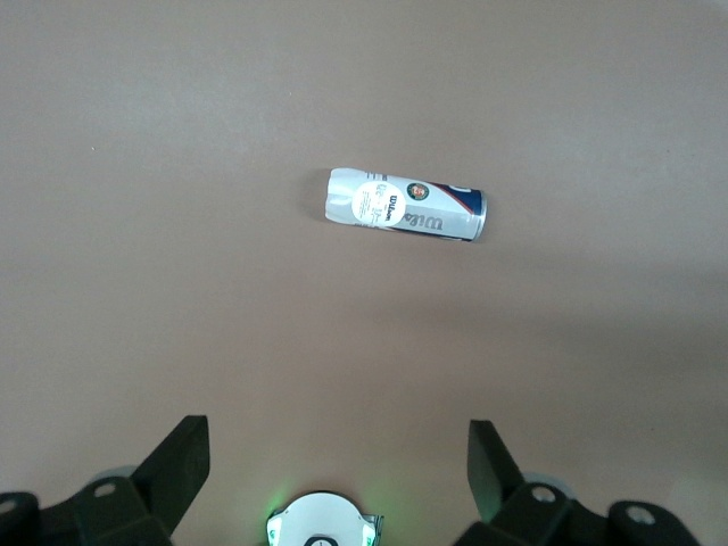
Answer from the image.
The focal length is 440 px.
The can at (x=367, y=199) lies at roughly 0.58 m from the camera.
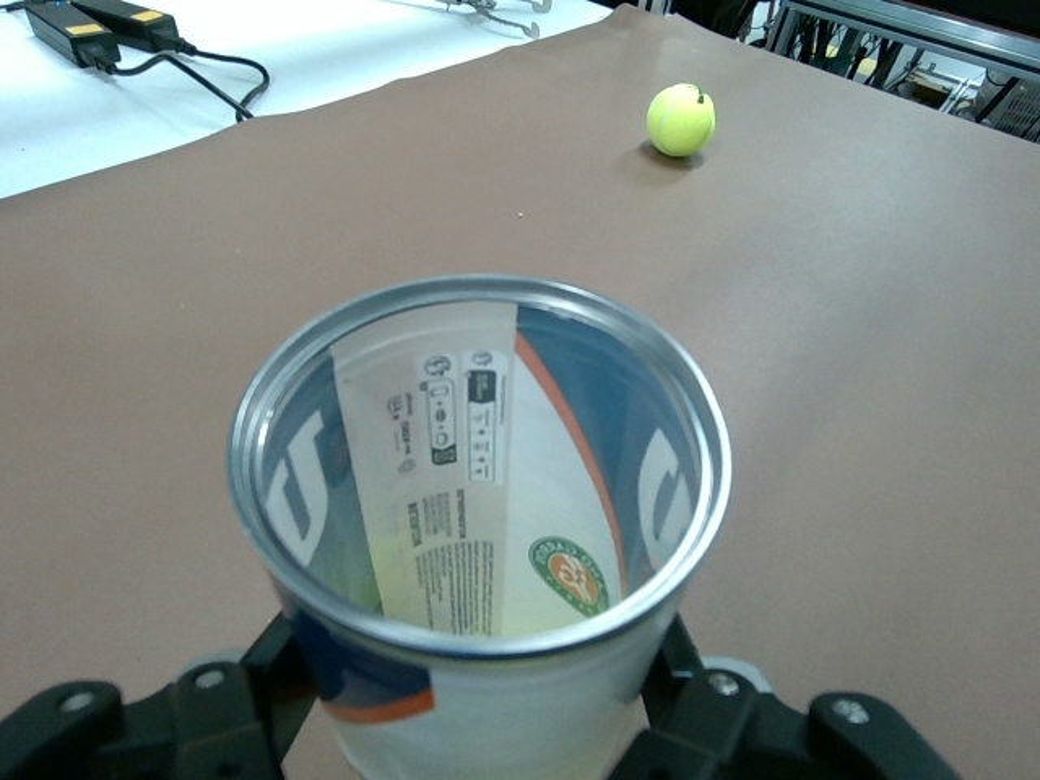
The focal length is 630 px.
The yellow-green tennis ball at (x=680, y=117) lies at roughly 0.60 m from the camera.
